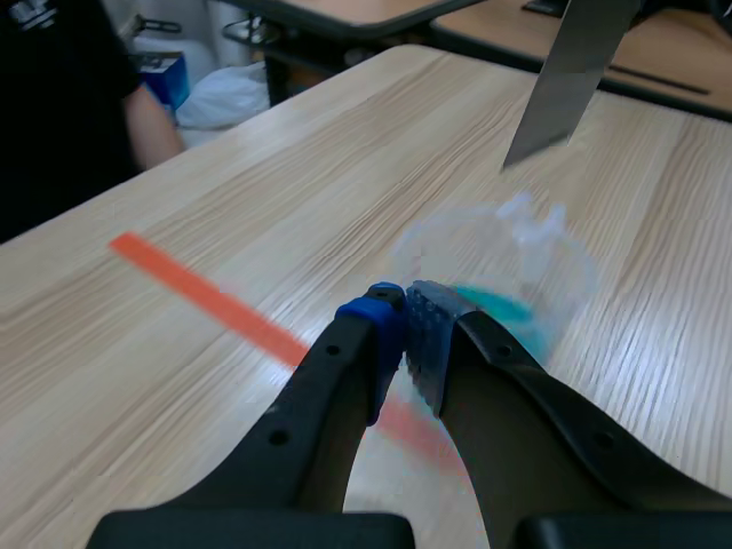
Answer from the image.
Is the spot at pixel (361, 233) nearer to the point the photo was taken from than the spot at pixel (709, 74)?
[1] No
[2] Yes
[2] Yes

Looking at this photo, what's the depth of the spot at pixel (566, 33)?
[1] 14 cm
[2] 9 cm
[3] 5 cm
[1] 14 cm

Tell me by how much the spot at pixel (191, 191) is farther from the camera than the spot at pixel (117, 431).
[1] 16 cm
[2] 29 cm
[1] 16 cm

What depth does the camera see the spot at pixel (373, 431) at?
[1] 42 cm
[2] 25 cm
[3] 14 cm
[2] 25 cm

What distance is there between the spot at pixel (361, 233) and the spot at pixel (191, 191)?
[1] 3 cm
[2] 7 cm
[3] 2 cm
[4] 16 cm
[4] 16 cm

